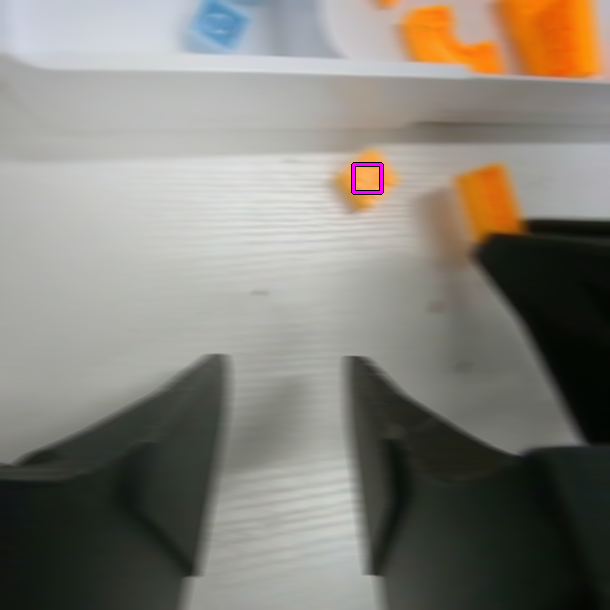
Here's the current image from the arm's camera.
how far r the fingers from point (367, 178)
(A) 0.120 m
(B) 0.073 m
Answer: B
